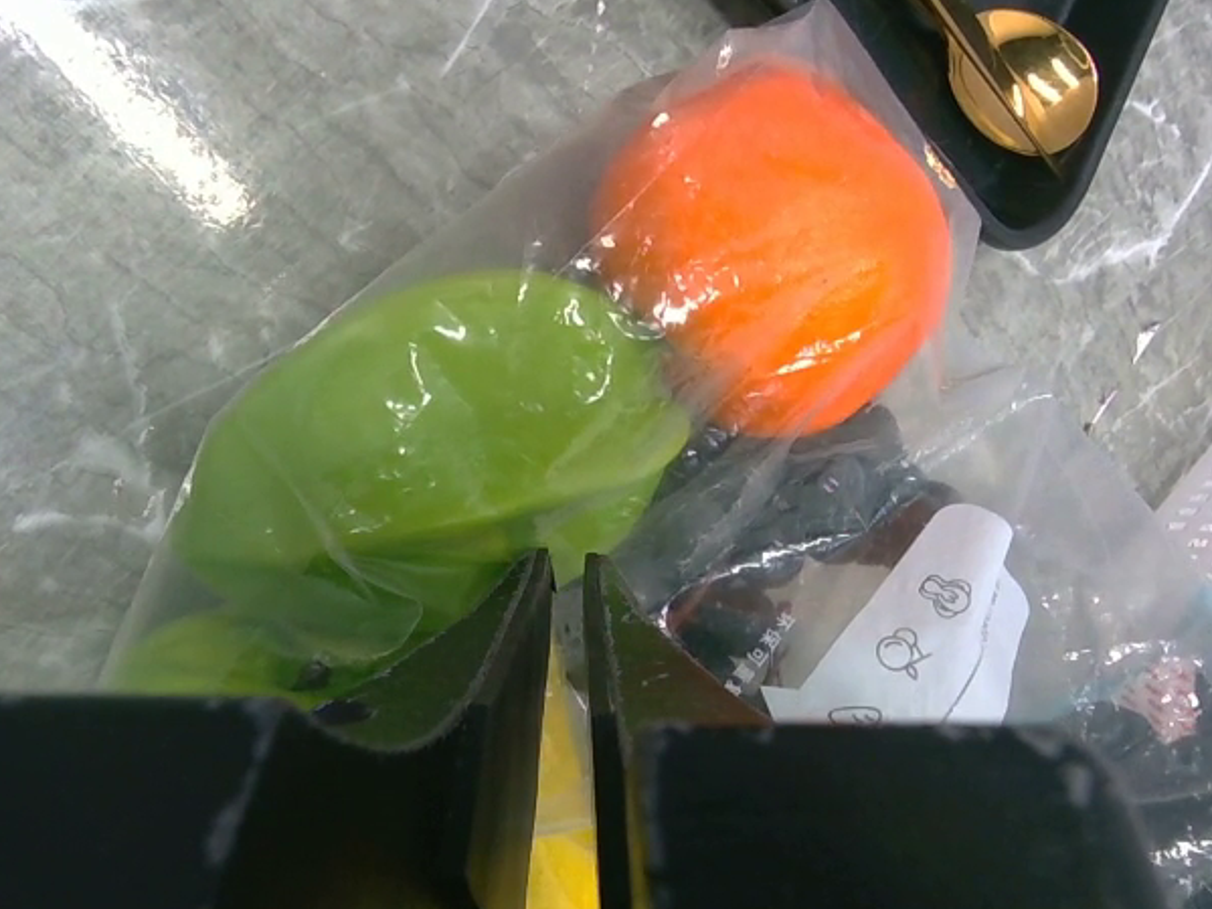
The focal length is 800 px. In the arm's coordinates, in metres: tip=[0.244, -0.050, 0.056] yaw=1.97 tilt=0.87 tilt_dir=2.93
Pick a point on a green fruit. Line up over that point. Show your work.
Green fruit: pixel (472, 420)
Spot straight below the gripper: (562, 566)
Gap right in the image ≈ -0.016 m
Gap up in the image ≈ 0.029 m
Image right, in the arm's axes = (cos(yaw), sin(yaw)) = (cos(1.97), sin(1.97)) = (-0.389, 0.921)
Image up, in the arm's axes = (-sin(yaw), cos(yaw)) = (-0.921, -0.389)
Move = gap right × image right + gap up × image up = -0.016 × (-0.389, 0.921) + 0.029 × (-0.921, -0.389) = (-0.020, -0.026) m
New position = tip + move = (0.244, -0.050) + (-0.020, -0.026) = (0.224, -0.076) m
Distance to move = √((-0.020)² + (-0.026)²) = 0.033 m
Already lined up (within 0.02 m)? 0.033 ≥ 0.02, so no
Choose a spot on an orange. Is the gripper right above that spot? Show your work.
Orange: pixel (765, 221)
Spot straight below the gripper: (562, 566)
Gap right in the image ≈ 0.030 m
Gap up in the image ≈ 0.063 m
Image right, in the arm's axes = (cos(yaw), sin(yaw)) = (cos(1.97), sin(1.97)) = (-0.389, 0.921)
Image up, in the arm's axes = (-sin(yaw), cos(yaw)) = (-0.921, -0.389)
Move = gap right × image right + gap up × image up = 0.030 × (-0.389, 0.921) + 0.063 × (-0.921, -0.389) = (-0.070, 0.003) m
New position = tip + move = (0.244, -0.050) + (-0.070, 0.003) = (0.174, -0.047) m
Distance to move = √((-0.070)² + 0.003²) = 0.070 m
Lined up (within 0.02 m)? 0.070 ≥ 0.02, so no
